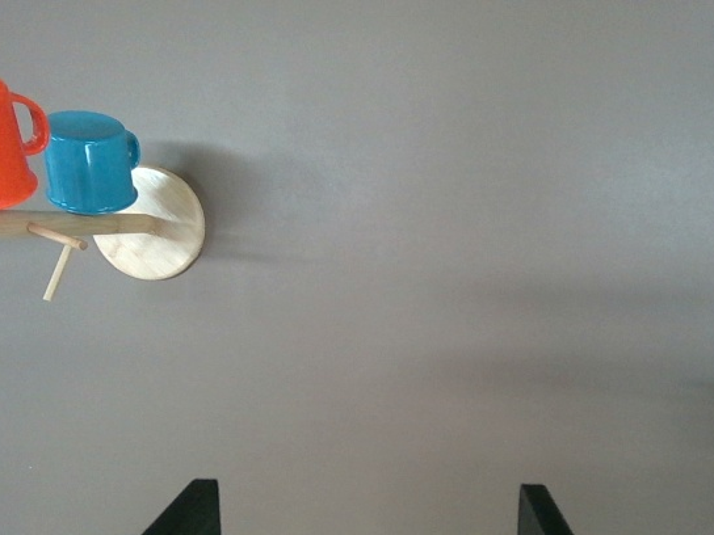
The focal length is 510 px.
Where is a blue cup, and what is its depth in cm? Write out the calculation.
Pixel: (92, 154)
Edge pixels: (92, 113), (92, 214)
Size in the image = 214 - 113 = 101 px
Real size: about 8.9 cm
Depth = focal length * real size / size in the image = 510 * 8.9 / 101 = 44.9 cm
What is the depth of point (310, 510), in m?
0.666
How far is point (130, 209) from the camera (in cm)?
58.1
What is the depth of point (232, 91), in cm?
56.7
